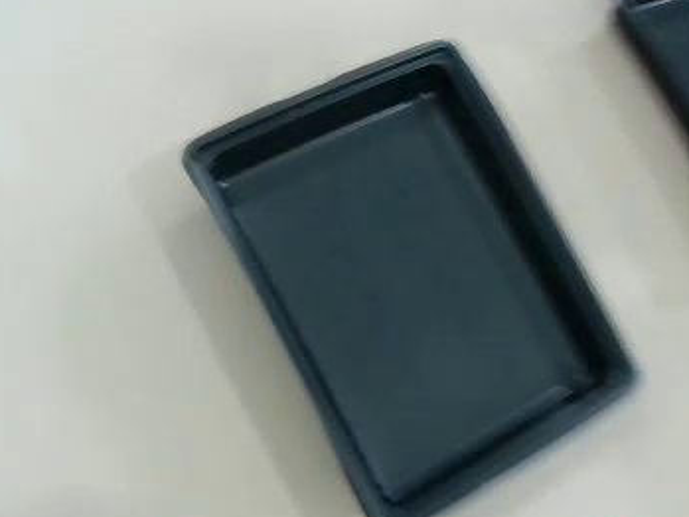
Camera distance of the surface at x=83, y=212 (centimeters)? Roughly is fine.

32 centimeters

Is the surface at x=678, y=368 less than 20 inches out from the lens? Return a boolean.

True

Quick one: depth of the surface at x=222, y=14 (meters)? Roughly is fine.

0.35 meters

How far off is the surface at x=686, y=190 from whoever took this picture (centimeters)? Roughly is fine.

36 centimeters

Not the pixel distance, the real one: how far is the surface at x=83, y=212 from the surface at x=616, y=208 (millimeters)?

265 millimeters

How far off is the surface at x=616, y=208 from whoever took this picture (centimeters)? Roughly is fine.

35 centimeters

